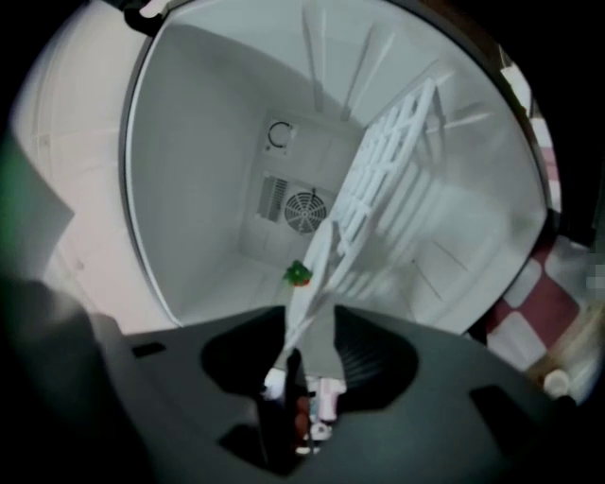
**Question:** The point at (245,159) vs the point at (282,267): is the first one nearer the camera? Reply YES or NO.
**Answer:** YES

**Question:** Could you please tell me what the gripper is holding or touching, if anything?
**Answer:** The gripper appears to be holding the edge of a white slatted rack.

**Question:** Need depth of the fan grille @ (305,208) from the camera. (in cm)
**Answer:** Its depth is about 26.4 cm.

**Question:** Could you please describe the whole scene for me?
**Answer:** The camera looks into a pale, box-shaped compartment that resembles the inside of a small fridge or cooler, with vents on its far wall. A white slatted rack stands tilted inside it, with the gripper in front. Part of a red and white checkered surface shows outside the compartment on the right.

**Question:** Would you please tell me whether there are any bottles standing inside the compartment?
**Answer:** No, there are no bottles visible inside the compartment.

